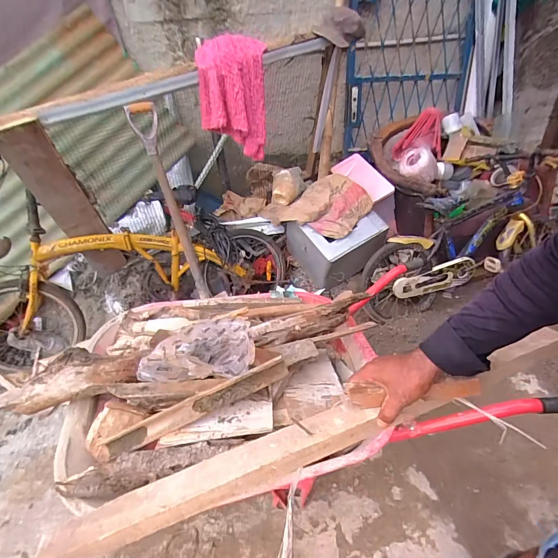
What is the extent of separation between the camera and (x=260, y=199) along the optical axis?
1845 mm

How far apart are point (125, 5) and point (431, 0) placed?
156.6 cm

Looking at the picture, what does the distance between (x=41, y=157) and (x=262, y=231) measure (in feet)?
3.15

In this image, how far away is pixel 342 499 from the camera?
112.0 centimetres

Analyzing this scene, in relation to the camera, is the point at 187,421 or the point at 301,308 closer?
the point at 187,421

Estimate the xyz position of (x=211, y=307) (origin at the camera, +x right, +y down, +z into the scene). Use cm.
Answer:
(-22.1, 9.3, 113.6)

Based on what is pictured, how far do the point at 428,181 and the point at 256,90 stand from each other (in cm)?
96.6

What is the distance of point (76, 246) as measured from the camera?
1.46m

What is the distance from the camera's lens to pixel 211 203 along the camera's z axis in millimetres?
1973

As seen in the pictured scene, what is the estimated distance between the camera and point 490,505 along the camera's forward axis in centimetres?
109.3

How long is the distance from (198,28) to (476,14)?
1.53 metres

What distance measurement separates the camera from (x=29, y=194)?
1324mm

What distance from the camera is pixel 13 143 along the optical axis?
1.06 metres

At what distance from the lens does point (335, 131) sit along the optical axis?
2.20m

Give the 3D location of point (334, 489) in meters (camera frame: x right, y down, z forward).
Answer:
(0.184, 0.691, 1.145)

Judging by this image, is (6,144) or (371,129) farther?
(371,129)

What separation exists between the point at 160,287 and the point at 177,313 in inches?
26.33

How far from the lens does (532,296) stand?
1.323 feet

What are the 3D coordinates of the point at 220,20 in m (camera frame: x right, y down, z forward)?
(-0.302, -1.326, 1.786)

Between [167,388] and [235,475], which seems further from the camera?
[167,388]

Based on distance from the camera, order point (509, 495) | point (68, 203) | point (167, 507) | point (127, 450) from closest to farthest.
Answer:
point (167, 507), point (127, 450), point (509, 495), point (68, 203)

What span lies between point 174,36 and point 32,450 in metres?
1.94

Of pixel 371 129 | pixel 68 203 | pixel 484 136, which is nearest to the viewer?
pixel 68 203
